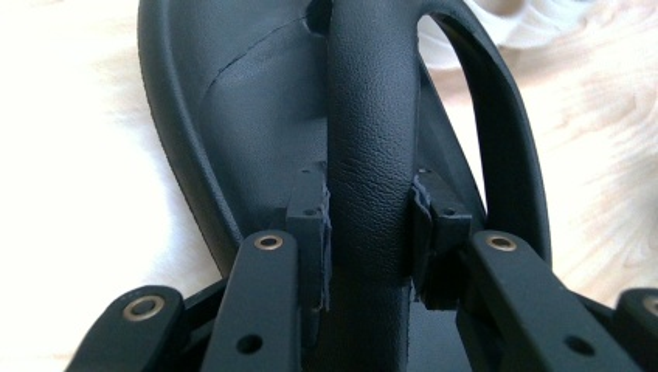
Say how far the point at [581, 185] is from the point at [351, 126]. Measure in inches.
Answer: 12
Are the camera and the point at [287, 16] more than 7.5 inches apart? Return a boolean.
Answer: false
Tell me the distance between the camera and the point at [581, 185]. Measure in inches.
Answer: 11
